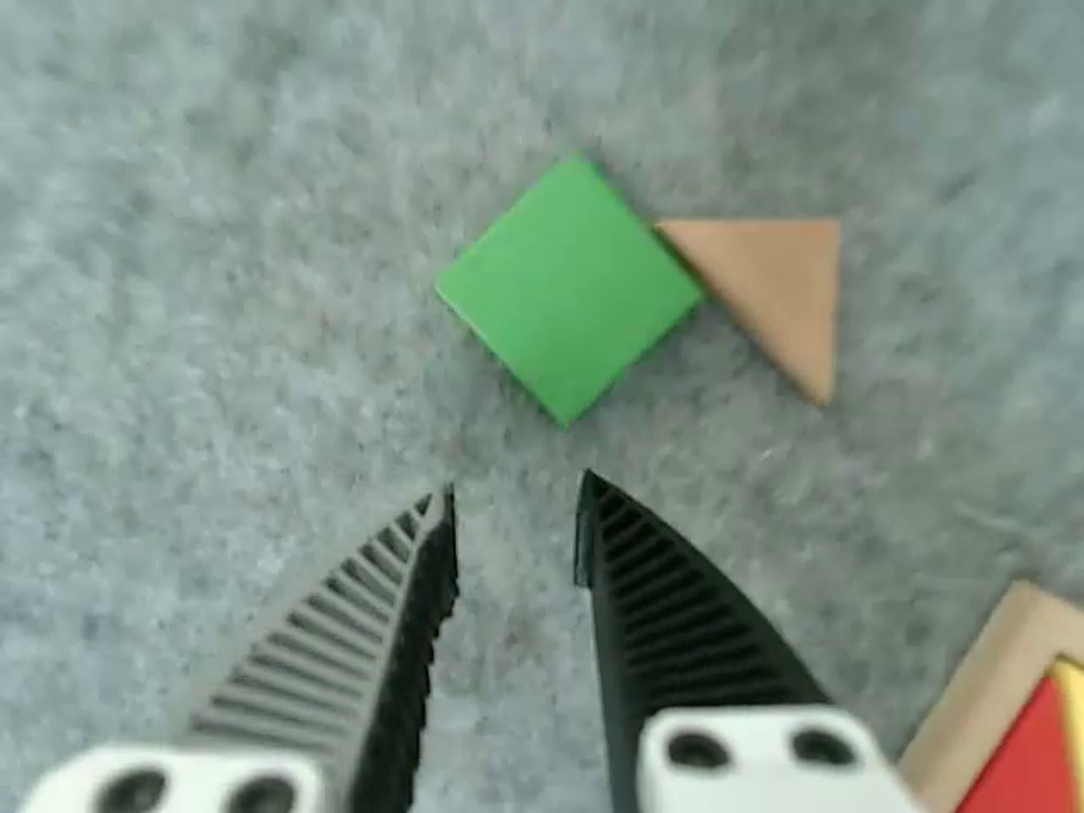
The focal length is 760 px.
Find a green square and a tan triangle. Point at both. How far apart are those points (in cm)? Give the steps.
Green square: at (569, 287), depth ≈ 13.5 cm
Tan triangle: at (773, 270), depth ≈ 14.0 cm
Offset across the image ≈ 3.7 cm
Depth offset = 14.0 - 13.5 = 0.5 cm
Total distance = sqrt(offset across the image^2 + depth offset^2) = sqrt(3.7^2 + 0.5^2) = 3.7 cm
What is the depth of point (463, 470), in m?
0.147
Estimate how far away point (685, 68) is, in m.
0.144
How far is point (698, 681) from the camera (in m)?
0.086
